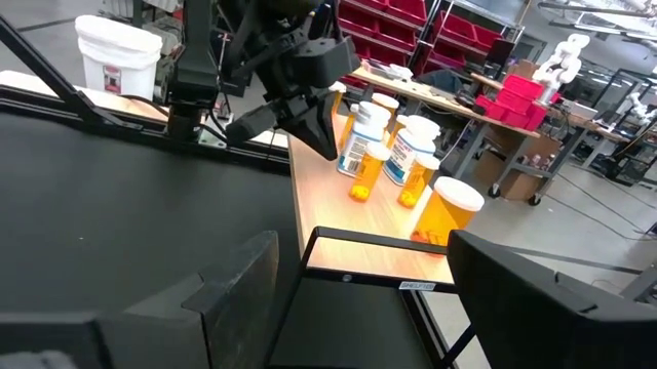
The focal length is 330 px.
<question>At what distance from the camera does the shelf @ (349, 221) appear?
[a] 0.32 metres [b] 0.58 metres</question>
<answer>[a]</answer>
<question>Tell me the distance from the camera to point (523, 178).
[a] 6.11 metres [b] 3.30 metres</question>
<answer>[b]</answer>
<question>Is it point (553, 151) or point (438, 95) that's closer to the camera?
[a] point (438, 95) [b] point (553, 151)</question>
<answer>[a]</answer>
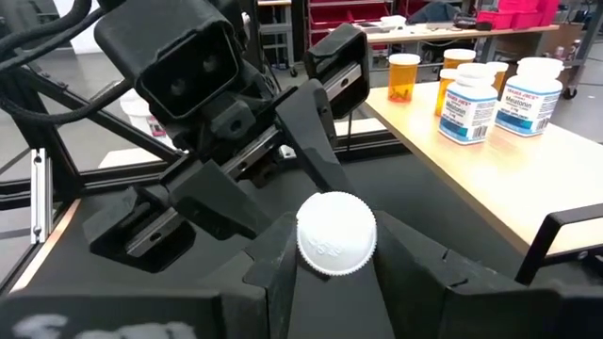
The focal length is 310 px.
<question>At what distance from the camera does the white cap @ (336, 234) appear?
[a] 0.17 metres [b] 0.10 metres [c] 0.03 metres [d] 0.06 metres</question>
<answer>[b]</answer>
<question>Tell me the distance from the camera to point (87, 79).
[a] 16.13 metres [b] 1.81 metres [c] 3.75 metres [d] 7.77 metres</question>
<answer>[c]</answer>
<question>Is it point (351, 214) or point (220, 82) that's closer to the camera?
[a] point (220, 82) [b] point (351, 214)</question>
<answer>[b]</answer>
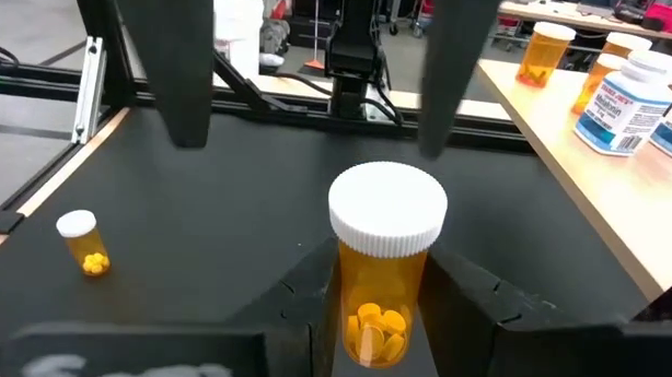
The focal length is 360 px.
<question>At what distance from the camera does point (455, 345) appear?
[a] 0.01 metres [b] 0.07 metres [c] 0.04 metres [d] 0.02 metres</question>
<answer>[b]</answer>
<question>Tell me the distance from the camera to the orange bottle @ (385, 268).
[a] 0.16 metres [b] 0.65 metres [c] 0.08 metres [d] 0.32 metres</question>
<answer>[c]</answer>
<question>Is it point (409, 34) or point (217, 89) that's closer to the camera?
[a] point (409, 34) [b] point (217, 89)</question>
<answer>[b]</answer>
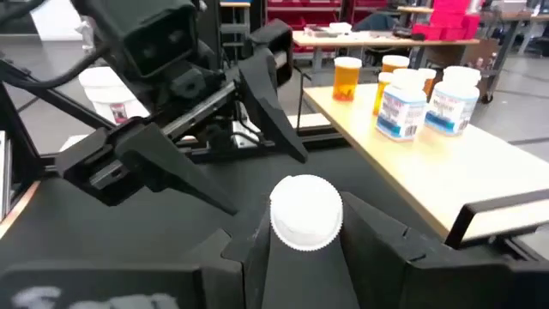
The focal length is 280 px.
<question>At what distance from the camera does the white cap @ (306, 213) appear?
[a] 0.25 metres [b] 0.16 metres [c] 0.10 metres [d] 0.41 metres</question>
<answer>[c]</answer>
<question>Tell me the distance from the camera to the shelf @ (446, 172).
[a] 0.57 metres [b] 0.31 metres</question>
<answer>[b]</answer>
<question>Is it point (371, 58) or point (192, 68) that's closer to the camera?
[a] point (371, 58) [b] point (192, 68)</question>
<answer>[b]</answer>
